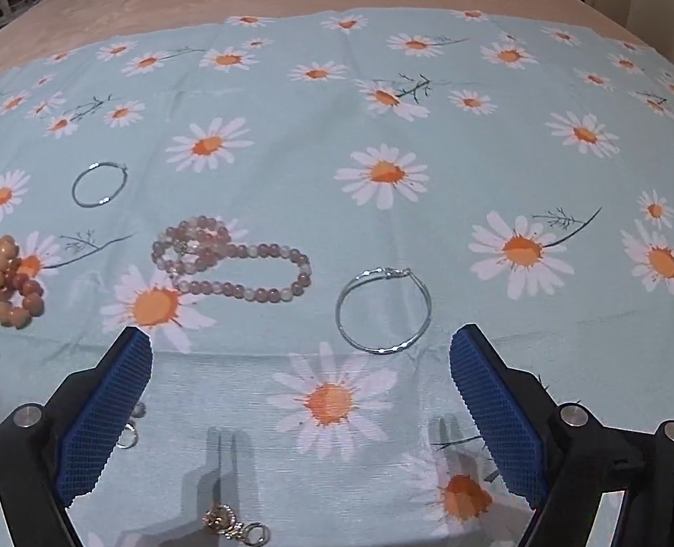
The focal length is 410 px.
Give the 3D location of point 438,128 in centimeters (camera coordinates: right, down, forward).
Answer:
(7.9, -10.7, 29.2)

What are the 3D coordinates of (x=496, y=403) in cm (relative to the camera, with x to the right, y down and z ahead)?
(3.7, 3.1, 8.7)

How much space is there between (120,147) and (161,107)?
5.9 cm

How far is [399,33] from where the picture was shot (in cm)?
41.0

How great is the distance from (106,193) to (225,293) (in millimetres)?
130

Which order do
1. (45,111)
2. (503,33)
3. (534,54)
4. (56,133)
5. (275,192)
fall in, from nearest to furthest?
(275,192) → (56,133) → (45,111) → (534,54) → (503,33)

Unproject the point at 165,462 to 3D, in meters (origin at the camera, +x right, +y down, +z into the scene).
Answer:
(-0.072, 0.086, 0.157)

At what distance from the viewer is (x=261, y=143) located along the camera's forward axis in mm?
282

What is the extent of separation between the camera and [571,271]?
0.683ft

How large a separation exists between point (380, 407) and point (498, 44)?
42.4 cm

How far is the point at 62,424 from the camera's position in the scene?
63mm

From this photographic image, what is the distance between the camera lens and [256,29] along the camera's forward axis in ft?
1.407

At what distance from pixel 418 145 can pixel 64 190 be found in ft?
0.871

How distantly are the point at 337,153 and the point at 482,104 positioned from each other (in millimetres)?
143

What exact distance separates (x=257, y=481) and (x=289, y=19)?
1.671 feet

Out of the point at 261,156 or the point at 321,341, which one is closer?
the point at 321,341

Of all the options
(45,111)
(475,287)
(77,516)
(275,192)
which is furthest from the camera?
(45,111)

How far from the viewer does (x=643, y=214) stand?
231 mm

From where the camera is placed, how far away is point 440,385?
0.179 meters

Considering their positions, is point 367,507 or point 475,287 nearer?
point 367,507

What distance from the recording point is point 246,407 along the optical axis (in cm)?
17.5

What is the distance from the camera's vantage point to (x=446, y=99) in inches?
12.54

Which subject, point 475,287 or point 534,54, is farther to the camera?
point 534,54
